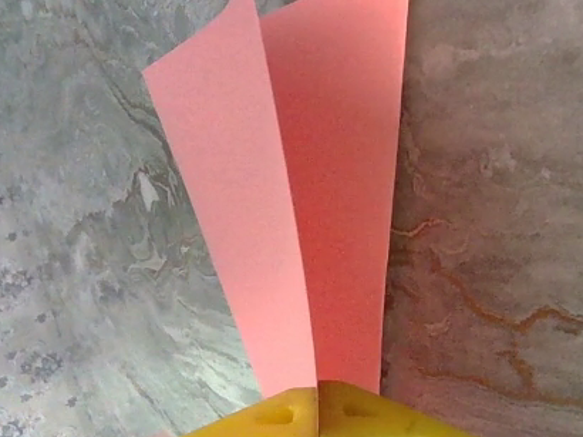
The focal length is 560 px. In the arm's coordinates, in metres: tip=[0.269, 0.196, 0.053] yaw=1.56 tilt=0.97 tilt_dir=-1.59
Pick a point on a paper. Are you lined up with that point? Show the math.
Paper: at (310, 188)
Where the gripper would land, going straight down: (472, 328)
Offset right in the image: about -0.033 m
Offset up in the image: about 0.025 m
Image right, in the arm's axes = (cos(yaw), sin(yaw)) = (cos(1.56), sin(1.56)) = (0.011, 1.000)
Image up, in the arm's axes = (-sin(yaw), cos(yaw)) = (-1.000, 0.011)
Move = offset right * image right + offset up * image up = -0.033 * (0.011, 1.000) + 0.025 * (-1.000, 0.011) = (-0.025, -0.033) m
Target = tip + move = (0.269, 0.196) + (-0.025, -0.033) = (0.244, 0.163) m
Length of the move = sqrt((-0.025)^2 + (-0.033)^2) = 0.041 m
Lined up (within 0.02 m)? 0.041 >= 0.02, so no
